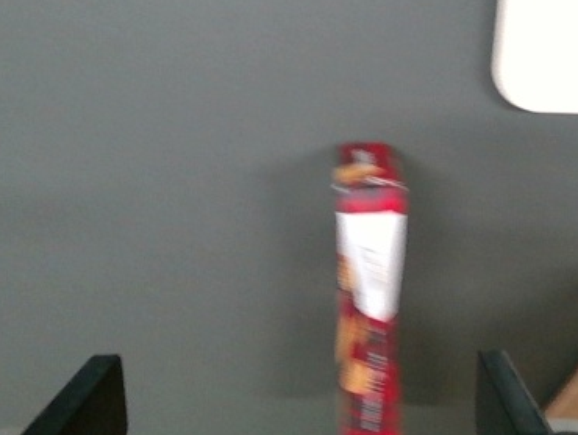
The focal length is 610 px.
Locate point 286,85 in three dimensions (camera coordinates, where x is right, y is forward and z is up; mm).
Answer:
(-2, 470, 104)

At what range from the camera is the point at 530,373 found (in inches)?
21.34

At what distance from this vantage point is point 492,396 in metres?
0.13

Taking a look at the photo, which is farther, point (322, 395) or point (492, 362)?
point (322, 395)

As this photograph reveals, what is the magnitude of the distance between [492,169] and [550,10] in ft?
0.43

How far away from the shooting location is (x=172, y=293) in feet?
1.80

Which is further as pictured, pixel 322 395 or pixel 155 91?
pixel 322 395

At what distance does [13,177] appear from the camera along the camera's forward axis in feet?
1.71

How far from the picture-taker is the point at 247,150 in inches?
19.41

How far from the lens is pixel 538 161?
0.47 meters

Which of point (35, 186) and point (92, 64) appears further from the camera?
point (35, 186)

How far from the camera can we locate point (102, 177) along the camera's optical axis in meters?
0.51

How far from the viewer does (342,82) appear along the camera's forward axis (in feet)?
1.52

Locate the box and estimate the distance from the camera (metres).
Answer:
(371, 315), 0.414 metres

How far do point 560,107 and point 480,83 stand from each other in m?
0.07

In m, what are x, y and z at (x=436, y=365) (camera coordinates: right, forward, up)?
(0.134, 0.550, -0.133)

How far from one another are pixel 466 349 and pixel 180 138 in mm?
309

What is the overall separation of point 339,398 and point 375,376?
14.7cm
